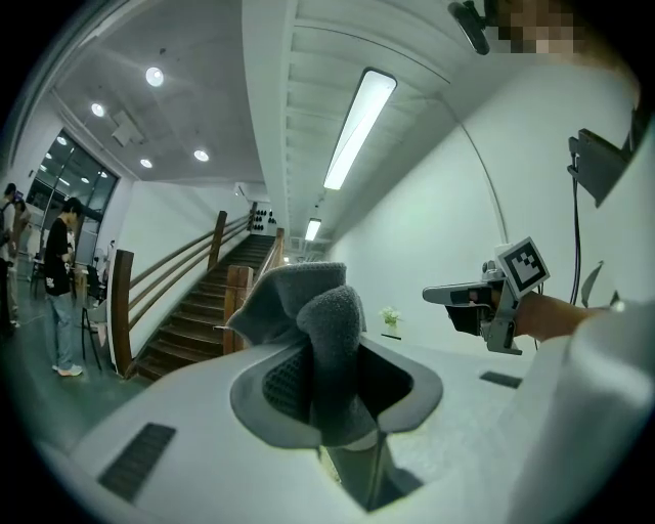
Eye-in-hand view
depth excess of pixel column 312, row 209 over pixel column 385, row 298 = 134.5 cm.
